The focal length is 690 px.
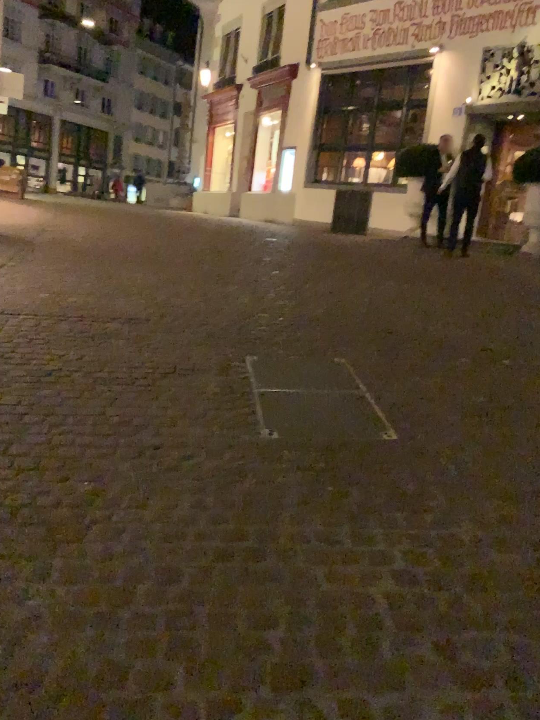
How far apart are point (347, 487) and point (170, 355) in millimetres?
1797

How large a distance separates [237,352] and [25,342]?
4.31 feet

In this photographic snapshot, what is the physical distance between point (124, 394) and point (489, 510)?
1.86m

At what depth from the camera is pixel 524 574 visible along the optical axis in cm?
221

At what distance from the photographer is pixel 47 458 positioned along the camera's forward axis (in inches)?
110

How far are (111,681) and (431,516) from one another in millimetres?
1299

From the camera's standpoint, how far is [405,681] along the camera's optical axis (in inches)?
68.8

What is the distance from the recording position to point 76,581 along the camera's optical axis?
2.06 m

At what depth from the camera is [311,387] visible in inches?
149

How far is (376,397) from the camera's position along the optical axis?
12.1ft

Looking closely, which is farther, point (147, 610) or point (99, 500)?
point (99, 500)

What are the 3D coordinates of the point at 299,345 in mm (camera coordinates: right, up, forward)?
(192, 92, 4548)

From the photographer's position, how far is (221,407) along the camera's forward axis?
3.43 metres

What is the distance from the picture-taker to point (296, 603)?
6.64 feet

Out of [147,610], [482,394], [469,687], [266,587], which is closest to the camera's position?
[469,687]

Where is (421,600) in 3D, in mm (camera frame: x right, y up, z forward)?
(451, -716, 2059)

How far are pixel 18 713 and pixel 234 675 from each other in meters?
0.51

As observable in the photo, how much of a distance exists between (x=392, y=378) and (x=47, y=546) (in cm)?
235

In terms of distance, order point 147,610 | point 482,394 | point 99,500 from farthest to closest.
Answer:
point 482,394 > point 99,500 > point 147,610

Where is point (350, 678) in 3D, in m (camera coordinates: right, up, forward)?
(0.20, -0.80, 1.74)

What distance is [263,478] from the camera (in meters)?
2.76
